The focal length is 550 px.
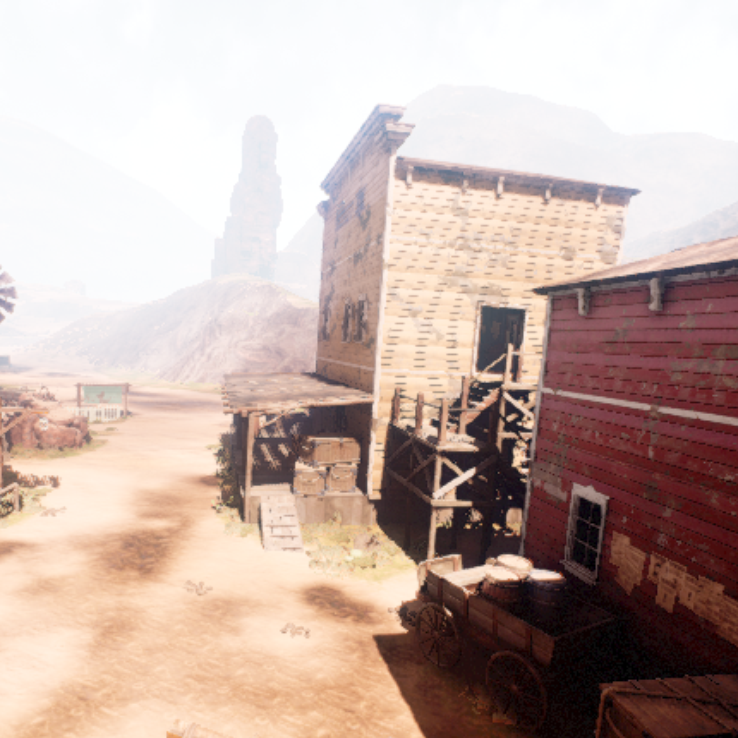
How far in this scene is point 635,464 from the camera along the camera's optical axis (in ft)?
31.2

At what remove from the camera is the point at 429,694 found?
352 inches

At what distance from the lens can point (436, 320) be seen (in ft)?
57.9

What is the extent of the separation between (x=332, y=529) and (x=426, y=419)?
4.60m

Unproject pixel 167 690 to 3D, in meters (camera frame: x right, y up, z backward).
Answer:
(-3.29, -5.25, -8.26)

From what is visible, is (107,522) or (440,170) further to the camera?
(440,170)

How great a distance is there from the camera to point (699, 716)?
633 cm

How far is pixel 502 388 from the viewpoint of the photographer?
16263 mm

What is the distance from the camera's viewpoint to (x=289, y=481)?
60.3ft

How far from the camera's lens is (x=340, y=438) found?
17.5 m

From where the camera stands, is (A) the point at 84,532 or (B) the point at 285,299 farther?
(B) the point at 285,299

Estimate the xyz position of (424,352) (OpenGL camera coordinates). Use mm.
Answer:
(1668, 449, -17591)

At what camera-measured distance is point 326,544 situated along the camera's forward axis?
1535 centimetres

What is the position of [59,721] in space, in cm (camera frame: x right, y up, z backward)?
(-458, -521, -729)

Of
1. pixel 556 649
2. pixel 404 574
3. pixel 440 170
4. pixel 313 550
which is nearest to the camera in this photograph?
pixel 556 649

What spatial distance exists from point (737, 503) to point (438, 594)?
487cm

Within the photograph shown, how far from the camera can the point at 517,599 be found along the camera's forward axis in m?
9.14

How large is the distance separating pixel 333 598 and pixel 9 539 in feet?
29.6

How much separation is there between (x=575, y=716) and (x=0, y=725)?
8850mm

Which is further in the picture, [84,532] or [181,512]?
[181,512]

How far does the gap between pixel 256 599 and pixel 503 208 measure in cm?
1361

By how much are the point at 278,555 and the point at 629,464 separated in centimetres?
888

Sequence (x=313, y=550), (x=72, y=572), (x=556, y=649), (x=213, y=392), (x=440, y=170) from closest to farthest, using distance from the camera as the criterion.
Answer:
(x=556, y=649) < (x=72, y=572) < (x=313, y=550) < (x=440, y=170) < (x=213, y=392)
